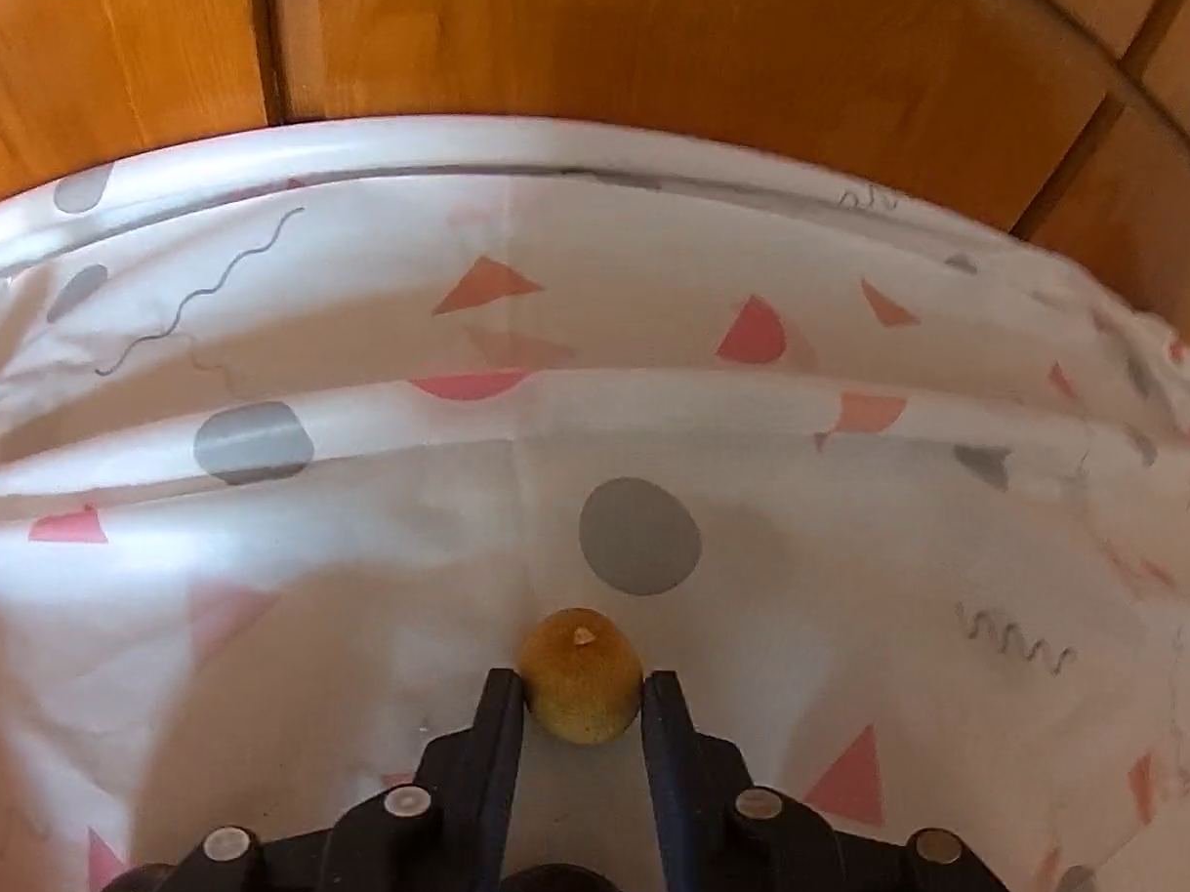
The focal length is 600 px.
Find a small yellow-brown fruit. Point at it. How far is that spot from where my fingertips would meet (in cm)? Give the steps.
Where the fingertips would meet: at (577, 687), depth: about 13.1 cm
Small yellow-brown fruit: at (581, 668), depth: about 11.0 cm
Forward = object depth - fingertip depth = 11.0 - 13.1 = -2.1 cm
Right of the fingertips: about 0.1 cm
Down from the fingertips: about -0.9 cm
Total distance = sqrt(forward^2 + right^2 + down^2) = sqrt((-2.1)^2 + 0.1^2 + (-0.9)^2) = 2.3 cm
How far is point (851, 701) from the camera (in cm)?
14.2
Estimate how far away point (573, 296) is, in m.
0.182
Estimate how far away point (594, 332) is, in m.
0.179
